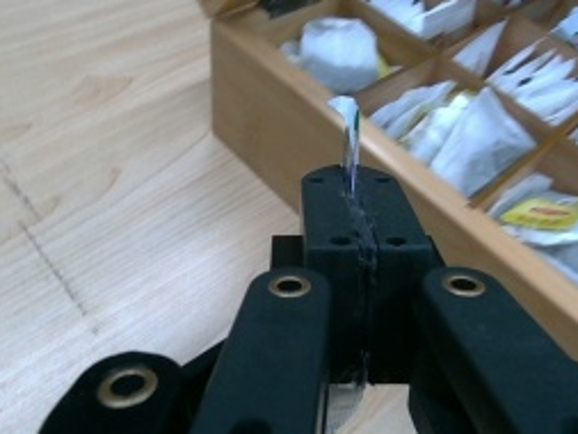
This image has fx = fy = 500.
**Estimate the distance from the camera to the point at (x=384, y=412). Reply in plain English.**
It's roughly 20.8 cm from the lens.

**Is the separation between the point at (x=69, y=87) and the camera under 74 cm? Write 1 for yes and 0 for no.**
1

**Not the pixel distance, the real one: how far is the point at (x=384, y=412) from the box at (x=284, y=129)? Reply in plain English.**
roughly 13.4 cm

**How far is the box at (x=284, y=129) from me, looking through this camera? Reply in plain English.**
I'd say 23.5 cm.

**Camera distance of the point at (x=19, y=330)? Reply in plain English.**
21.5 cm from the camera.

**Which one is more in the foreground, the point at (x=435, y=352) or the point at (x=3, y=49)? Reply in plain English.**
The point at (x=435, y=352) is the nearer one.

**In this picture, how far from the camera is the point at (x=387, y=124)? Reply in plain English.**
Approximately 21.5 cm.

